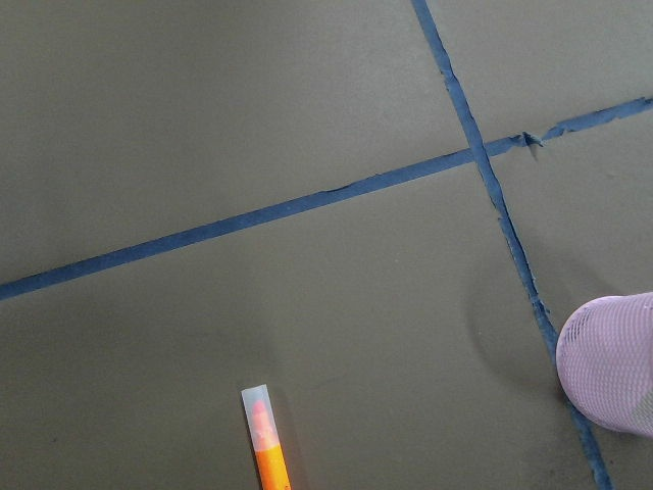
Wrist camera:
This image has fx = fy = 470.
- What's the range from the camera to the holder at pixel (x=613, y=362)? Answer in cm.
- 24.4 centimetres
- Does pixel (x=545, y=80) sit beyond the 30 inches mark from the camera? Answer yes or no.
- no
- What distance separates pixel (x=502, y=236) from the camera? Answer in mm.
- 312 millimetres
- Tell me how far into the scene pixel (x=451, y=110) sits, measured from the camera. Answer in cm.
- 33.0 centimetres
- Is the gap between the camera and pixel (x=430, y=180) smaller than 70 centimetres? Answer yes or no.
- yes
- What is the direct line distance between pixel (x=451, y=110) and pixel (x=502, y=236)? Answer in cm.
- 9.4 centimetres
